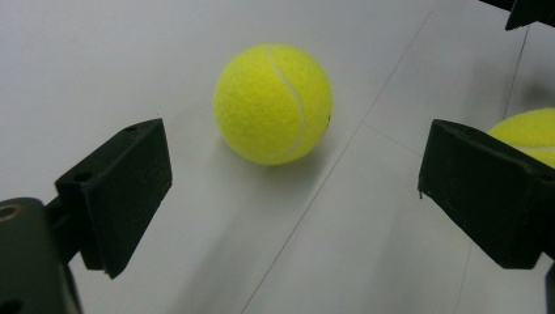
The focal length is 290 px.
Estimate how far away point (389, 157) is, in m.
0.194
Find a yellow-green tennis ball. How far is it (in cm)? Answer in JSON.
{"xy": [272, 93], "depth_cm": 13.0}
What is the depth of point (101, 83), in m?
0.199
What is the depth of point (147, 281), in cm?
13.8
